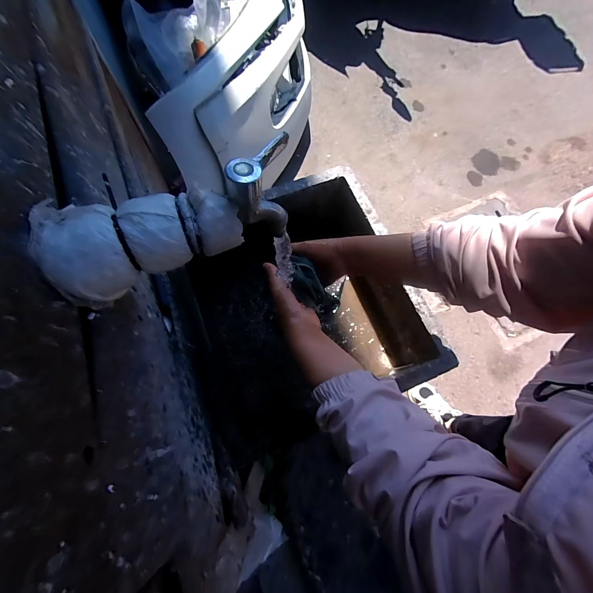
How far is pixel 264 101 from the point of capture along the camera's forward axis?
1.07 metres

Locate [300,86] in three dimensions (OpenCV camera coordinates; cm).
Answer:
(1.9, -88.7, 123.8)

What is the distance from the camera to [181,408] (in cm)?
36.4

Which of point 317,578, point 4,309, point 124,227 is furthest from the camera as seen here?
point 317,578

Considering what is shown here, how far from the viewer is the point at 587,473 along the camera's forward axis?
0.13 metres

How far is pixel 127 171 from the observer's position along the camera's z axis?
506mm

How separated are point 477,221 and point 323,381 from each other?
0.879 ft

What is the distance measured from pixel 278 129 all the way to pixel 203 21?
0.71 metres

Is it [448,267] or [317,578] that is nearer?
[448,267]

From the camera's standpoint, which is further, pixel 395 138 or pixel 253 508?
pixel 395 138

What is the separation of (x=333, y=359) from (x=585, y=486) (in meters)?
0.25

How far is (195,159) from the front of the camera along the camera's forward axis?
1.08 metres

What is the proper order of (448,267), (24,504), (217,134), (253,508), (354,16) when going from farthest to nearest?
(354,16), (217,134), (253,508), (448,267), (24,504)

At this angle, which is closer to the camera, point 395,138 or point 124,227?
point 124,227

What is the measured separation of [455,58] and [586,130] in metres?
0.79

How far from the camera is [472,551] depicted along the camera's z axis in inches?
6.56

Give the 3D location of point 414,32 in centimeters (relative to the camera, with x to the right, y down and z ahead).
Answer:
(67.1, -150.3, 167.0)

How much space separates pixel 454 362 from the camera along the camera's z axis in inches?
21.10

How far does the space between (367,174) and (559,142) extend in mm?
1072

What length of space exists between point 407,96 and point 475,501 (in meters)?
1.87

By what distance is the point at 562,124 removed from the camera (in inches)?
61.53

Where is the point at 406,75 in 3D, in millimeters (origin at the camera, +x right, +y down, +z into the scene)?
(597, -1196, 1590)

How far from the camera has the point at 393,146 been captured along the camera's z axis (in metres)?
1.45
